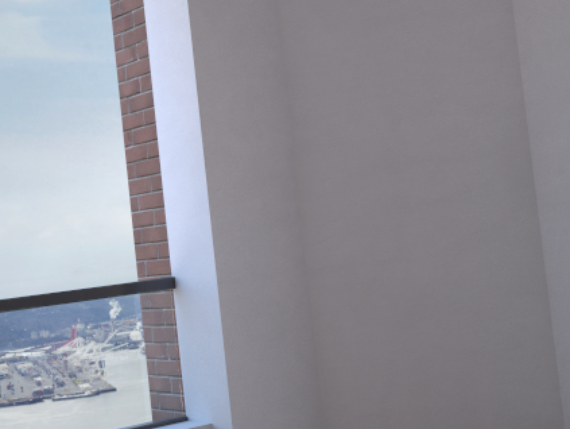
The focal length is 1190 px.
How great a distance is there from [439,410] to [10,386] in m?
1.73

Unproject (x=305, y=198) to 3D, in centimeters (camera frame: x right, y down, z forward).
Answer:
(9, -7, 508)

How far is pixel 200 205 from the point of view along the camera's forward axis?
4875mm

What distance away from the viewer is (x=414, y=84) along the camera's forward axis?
16.4ft

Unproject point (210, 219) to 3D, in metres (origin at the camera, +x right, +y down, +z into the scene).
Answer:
(-0.30, 0.02, 4.82)

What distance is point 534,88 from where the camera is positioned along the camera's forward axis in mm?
4878

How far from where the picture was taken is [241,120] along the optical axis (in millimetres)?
4943

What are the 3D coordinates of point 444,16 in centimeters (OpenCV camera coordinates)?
(67, -83, 498)

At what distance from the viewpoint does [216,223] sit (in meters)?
4.83

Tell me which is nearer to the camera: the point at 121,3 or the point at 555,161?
the point at 555,161

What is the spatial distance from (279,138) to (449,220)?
0.79m

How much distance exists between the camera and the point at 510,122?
4.94m

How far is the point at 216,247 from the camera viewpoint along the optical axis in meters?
4.82

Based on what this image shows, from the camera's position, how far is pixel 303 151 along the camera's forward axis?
508 centimetres

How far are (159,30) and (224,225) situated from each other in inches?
34.9

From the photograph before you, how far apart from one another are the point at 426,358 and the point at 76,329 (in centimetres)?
144

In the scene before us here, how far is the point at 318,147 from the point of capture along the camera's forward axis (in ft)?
16.6

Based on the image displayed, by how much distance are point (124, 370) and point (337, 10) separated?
1742mm

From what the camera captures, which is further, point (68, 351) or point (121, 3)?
point (121, 3)

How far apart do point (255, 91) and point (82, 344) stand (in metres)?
1.25
